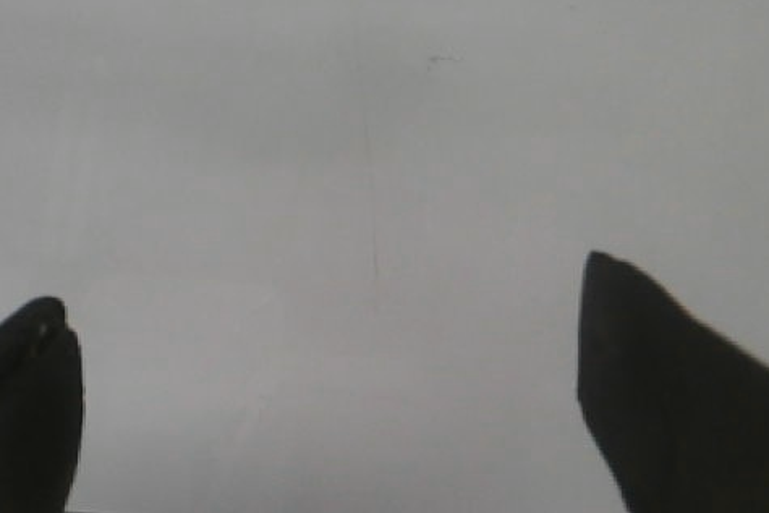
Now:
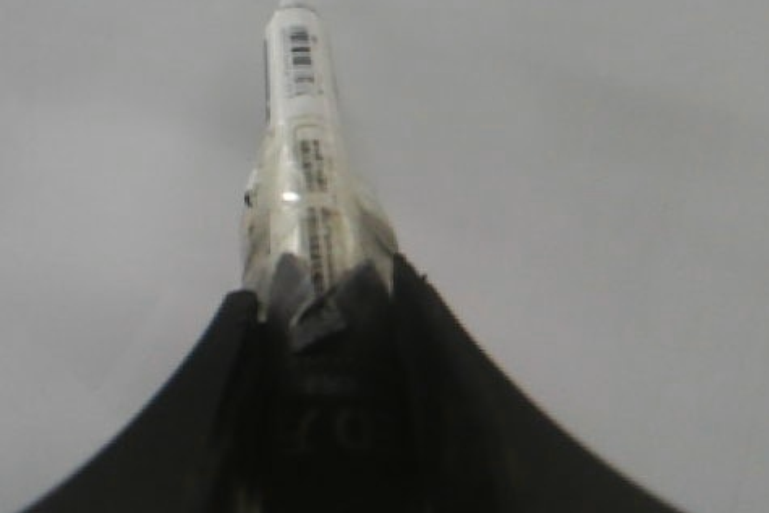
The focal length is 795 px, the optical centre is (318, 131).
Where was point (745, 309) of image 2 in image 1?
out of view
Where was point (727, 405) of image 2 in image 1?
[348, 54]
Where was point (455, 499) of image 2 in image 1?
on the gripper
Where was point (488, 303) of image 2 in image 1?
[153, 21]
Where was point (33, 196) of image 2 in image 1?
out of view
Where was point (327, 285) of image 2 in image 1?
moved
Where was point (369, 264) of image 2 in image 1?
moved
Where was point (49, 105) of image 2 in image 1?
out of view
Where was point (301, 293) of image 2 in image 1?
moved
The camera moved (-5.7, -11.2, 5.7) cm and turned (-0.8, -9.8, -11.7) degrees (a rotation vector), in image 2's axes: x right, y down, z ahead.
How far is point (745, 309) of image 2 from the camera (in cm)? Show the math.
Same point in image 1: out of view, so can't triangulate
Estimated depth ≈ 24.1 cm
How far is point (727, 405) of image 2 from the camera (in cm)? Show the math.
Same point in image 1: (348, 54)
Lens distortion: small
With the camera's turn undone = (348, 54) rotated by (0.8, 9.8, 11.7) degrees = (502, 63)
Shift in y = 63 - 405 = -342 px
Pixels from centre = 63 - 131 = -68 px
Depth = (focal length * move down - pixels from centre * move ahead) / shift = (795 * (-11.2) - (-68) * 5.7) / (-342) = (-8904 - (-387.6)) / (-342) = -8516.4 / (-342) = 24.9 cm
